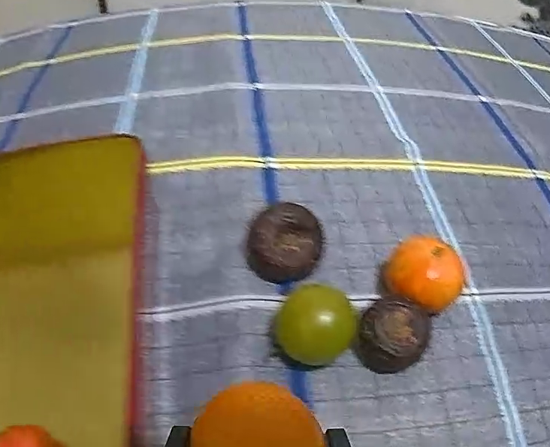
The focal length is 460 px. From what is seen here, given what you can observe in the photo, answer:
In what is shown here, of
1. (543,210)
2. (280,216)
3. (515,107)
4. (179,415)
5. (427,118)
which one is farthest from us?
(515,107)

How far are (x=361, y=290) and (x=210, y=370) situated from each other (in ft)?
0.294

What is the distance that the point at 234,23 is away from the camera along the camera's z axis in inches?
19.01

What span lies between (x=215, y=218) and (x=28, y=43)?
0.399 meters

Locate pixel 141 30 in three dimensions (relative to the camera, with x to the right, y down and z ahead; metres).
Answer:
(-0.144, -0.224, 0.475)

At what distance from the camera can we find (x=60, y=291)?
22.9 cm

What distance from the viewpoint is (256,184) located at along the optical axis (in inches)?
11.48

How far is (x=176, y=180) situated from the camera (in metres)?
0.291

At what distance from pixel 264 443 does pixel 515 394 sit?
0.548 feet

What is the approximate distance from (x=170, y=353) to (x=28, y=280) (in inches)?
3.88

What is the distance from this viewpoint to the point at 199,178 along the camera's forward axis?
0.293 meters

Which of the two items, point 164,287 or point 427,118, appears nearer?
point 164,287

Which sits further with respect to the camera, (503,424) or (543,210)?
(543,210)

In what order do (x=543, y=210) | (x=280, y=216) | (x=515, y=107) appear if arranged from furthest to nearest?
(x=515, y=107) > (x=543, y=210) > (x=280, y=216)

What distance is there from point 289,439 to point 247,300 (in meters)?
0.137

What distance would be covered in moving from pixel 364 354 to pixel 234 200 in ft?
0.411

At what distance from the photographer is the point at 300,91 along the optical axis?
376mm

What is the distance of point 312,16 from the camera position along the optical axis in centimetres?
50.8

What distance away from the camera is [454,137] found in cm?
34.5

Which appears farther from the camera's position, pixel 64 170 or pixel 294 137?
pixel 294 137

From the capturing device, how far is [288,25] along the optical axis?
0.481m

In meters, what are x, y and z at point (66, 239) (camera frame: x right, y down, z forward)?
(-0.123, 0.005, 0.254)

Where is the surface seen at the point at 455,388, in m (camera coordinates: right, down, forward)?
(0.089, 0.076, 0.200)
